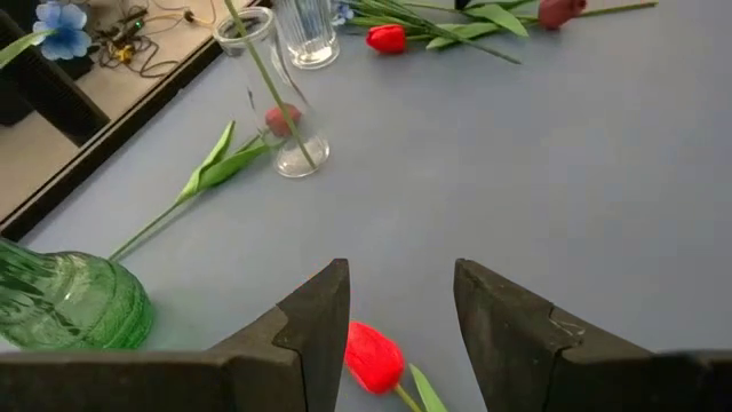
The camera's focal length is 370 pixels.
- Need the left-right offset of the red tulip at <368, 355> wrt the fingertips. Reply in plain English.
- 0.011 meters left, more or less.
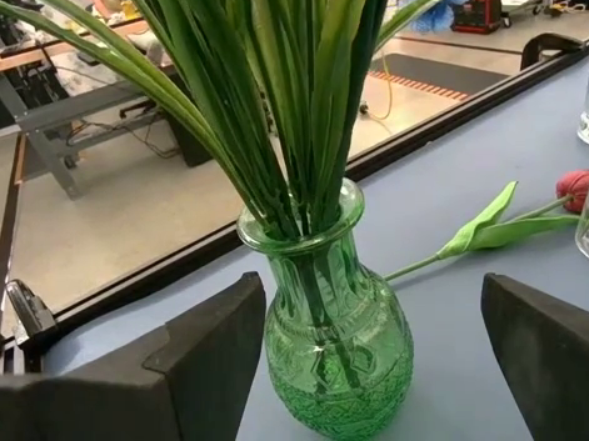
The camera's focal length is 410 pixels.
- Need the left-right offset of the green vase at <329, 329> wrt the fingertips. Reply in plain English.
- 0.014 meters left, more or less.
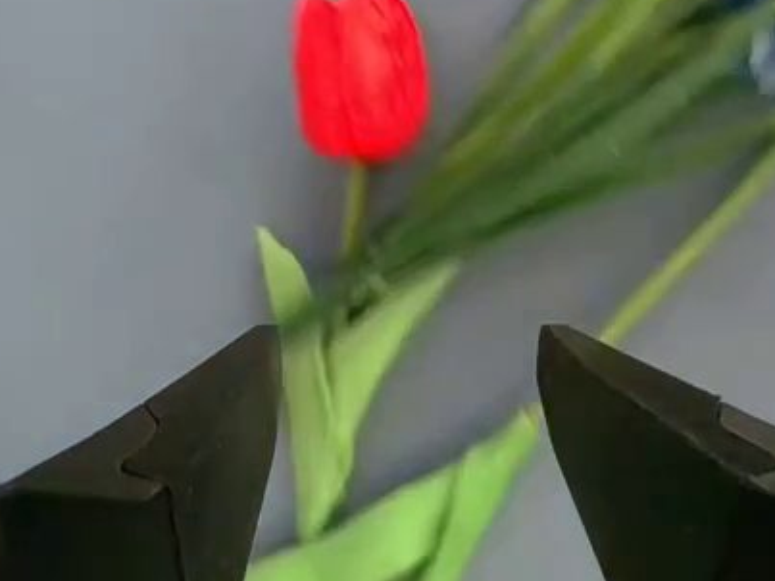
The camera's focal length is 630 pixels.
- Need the left-right offset of the red tulip at <360, 64> wrt the fingertips. Reply in plain English.
- 0.012 meters left, more or less.
